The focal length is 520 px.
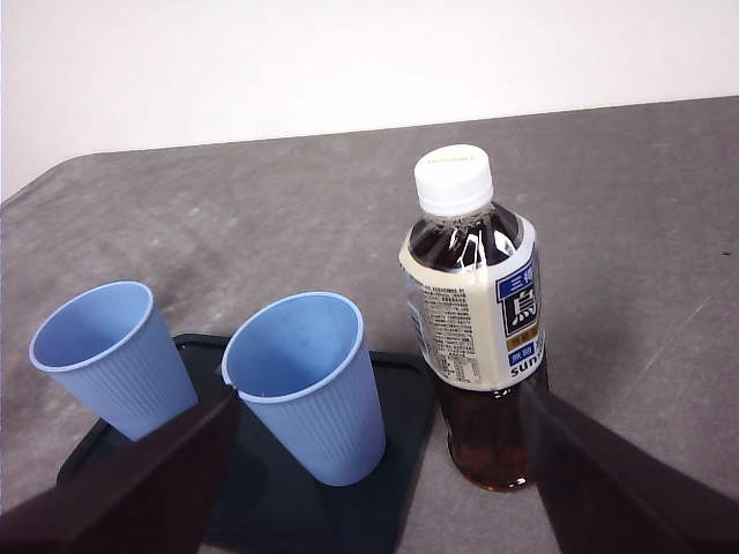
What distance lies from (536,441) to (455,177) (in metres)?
0.115

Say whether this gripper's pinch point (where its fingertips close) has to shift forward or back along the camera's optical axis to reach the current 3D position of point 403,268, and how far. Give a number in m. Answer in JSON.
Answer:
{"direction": "forward", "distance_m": 0.106}

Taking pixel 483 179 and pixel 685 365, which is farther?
pixel 685 365

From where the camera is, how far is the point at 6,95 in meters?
0.869

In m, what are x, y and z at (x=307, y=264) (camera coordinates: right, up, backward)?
(-0.072, 0.011, -0.530)

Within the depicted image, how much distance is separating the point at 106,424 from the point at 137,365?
0.116 meters

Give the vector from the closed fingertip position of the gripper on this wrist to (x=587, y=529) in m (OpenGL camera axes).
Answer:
(0.035, -0.015, 0.032)

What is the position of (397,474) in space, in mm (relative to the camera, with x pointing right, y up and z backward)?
(12, -126, -328)

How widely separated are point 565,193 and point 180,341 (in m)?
0.395

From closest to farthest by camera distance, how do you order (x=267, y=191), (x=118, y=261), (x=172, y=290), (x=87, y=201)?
(x=172, y=290)
(x=118, y=261)
(x=267, y=191)
(x=87, y=201)

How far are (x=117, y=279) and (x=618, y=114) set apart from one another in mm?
608

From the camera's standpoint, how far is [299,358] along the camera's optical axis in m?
0.343

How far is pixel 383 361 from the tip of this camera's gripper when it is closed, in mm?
283

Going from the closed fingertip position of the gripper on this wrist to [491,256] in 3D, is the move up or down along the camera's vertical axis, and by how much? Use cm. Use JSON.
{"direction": "up", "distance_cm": 3.7}

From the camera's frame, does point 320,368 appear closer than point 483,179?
No

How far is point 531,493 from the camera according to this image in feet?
1.008

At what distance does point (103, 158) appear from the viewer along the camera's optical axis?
2.947ft

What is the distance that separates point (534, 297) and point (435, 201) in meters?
0.063

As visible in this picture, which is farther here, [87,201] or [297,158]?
[87,201]

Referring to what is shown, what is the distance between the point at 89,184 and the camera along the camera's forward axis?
824 millimetres

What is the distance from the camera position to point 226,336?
0.474 m

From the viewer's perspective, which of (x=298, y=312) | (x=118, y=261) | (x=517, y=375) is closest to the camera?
(x=517, y=375)

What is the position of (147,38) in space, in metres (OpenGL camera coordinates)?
(-0.325, 0.333, -0.735)

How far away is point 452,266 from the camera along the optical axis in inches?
8.31

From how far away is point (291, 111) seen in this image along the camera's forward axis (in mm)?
752

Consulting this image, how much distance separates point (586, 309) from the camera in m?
0.402

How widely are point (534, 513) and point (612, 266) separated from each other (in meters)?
0.221
